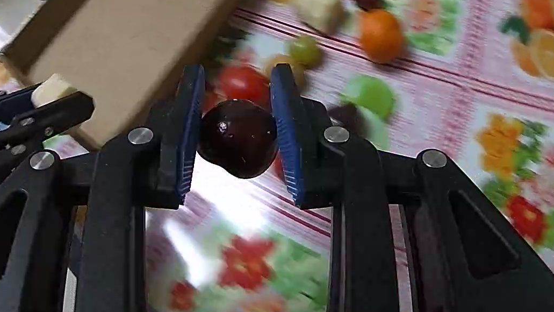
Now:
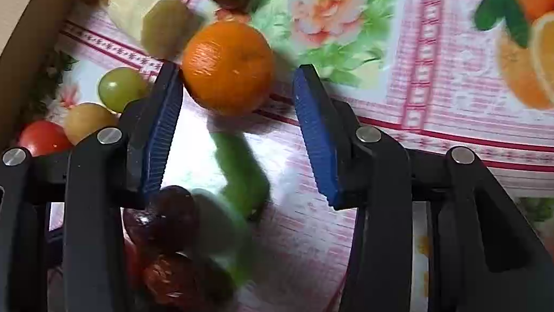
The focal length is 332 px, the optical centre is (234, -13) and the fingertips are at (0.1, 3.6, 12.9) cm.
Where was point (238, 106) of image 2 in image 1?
[386, 53]
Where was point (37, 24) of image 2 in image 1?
[224, 5]
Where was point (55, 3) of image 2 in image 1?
out of view
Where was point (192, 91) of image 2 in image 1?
[362, 44]
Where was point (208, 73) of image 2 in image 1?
[376, 35]
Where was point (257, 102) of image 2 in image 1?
[391, 57]
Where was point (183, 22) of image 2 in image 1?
[340, 14]
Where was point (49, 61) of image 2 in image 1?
[222, 33]
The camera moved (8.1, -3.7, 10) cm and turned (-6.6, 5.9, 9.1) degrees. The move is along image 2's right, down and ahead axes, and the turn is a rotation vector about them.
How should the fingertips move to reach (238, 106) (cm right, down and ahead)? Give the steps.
In image 1: (386, 53)
Lens distortion: large, but it has little effect on this depth
With the camera's turn undone = (386, 53) rotated by (6.6, -5.9, -9.1) degrees = (350, -9)
Shift in y = -9 - 106 = -115 px
Pixels from centre = -9 - (-13) = 4 px
Depth = (focal length * move down - pixels from centre * move ahead) / shift = (332 * (-3.7) - 4 * 10) / (-115) = (-1228.4 - 40) / (-115) = -1268.4 / (-115) = 11.0 cm
Right of the camera: about 0.1 cm
Down from the camera: about 4.1 cm
From the fingertips = (right, down, depth) - fingertips = (0.1, 4.1, 11.0) - (0.1, 3.6, 12.9) = (0.0, 0.5, -1.9) cm
Between the fingers? yes
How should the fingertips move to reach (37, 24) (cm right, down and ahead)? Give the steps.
In image 1: (224, 5)
Lens distortion: too large to triangulate
Depth: about 17.0 cm
Right of the camera: about -11.7 cm
Down from the camera: about 2.2 cm
From the fingertips = (right, down, depth) - fingertips = (-11.7, 2.2, 17.0) - (0.1, 3.6, 12.9) = (-11.8, -1.4, 4.1) cm
Between the fingers? no
